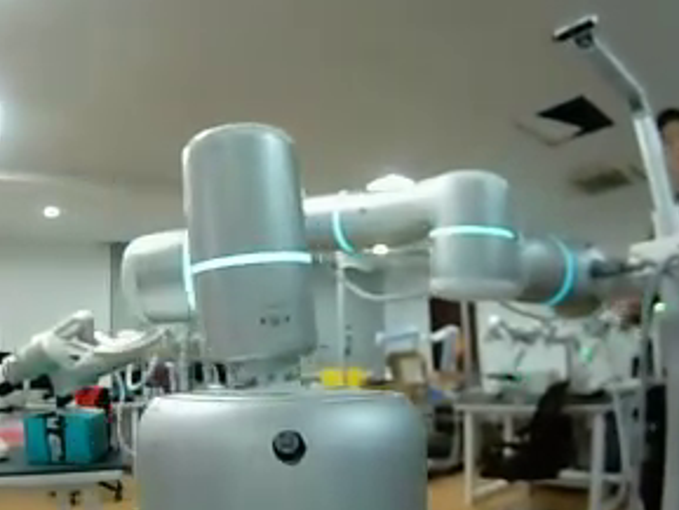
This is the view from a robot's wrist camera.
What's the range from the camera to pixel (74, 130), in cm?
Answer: 293.8 cm
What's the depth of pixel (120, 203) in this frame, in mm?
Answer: 4082 mm
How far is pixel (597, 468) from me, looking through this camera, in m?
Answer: 2.431 m
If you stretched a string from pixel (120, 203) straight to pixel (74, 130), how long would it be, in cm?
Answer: 122.0 cm
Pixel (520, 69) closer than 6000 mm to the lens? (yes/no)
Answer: yes
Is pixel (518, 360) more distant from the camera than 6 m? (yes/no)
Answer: no
